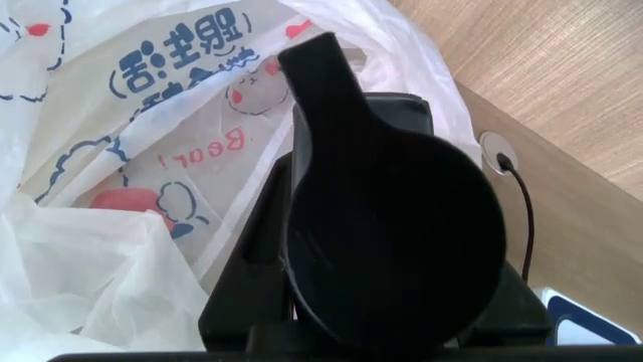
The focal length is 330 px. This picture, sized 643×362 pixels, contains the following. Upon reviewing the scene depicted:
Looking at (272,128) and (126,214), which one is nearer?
(126,214)

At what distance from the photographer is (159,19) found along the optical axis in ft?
0.67

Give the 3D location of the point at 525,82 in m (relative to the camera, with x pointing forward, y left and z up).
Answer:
(0.384, -0.244, 0.113)

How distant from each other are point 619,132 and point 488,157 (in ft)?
0.61

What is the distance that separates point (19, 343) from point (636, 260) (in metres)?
0.57

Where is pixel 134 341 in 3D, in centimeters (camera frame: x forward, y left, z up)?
(16.6, 9.5, -8.4)

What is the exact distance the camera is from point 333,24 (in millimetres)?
250

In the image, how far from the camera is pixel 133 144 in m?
0.20

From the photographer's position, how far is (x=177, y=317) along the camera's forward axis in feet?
0.60

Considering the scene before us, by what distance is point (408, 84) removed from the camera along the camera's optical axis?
265mm

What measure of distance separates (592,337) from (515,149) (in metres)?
0.24

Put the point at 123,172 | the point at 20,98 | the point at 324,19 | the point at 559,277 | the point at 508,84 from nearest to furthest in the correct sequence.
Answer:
1. the point at 20,98
2. the point at 123,172
3. the point at 324,19
4. the point at 559,277
5. the point at 508,84

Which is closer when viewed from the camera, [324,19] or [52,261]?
[52,261]

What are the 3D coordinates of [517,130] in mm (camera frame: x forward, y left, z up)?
(420, -256, 62)

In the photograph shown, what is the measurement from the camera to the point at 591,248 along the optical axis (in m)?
0.37

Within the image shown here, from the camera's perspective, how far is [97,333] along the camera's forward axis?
0.512ft

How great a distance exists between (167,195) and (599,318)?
0.31 metres

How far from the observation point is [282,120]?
0.27m

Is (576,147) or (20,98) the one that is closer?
(20,98)

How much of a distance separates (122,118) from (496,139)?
38.4 cm

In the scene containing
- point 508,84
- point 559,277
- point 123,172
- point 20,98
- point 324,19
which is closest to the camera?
point 20,98

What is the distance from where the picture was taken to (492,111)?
0.42 metres

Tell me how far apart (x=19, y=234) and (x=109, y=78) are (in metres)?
0.10
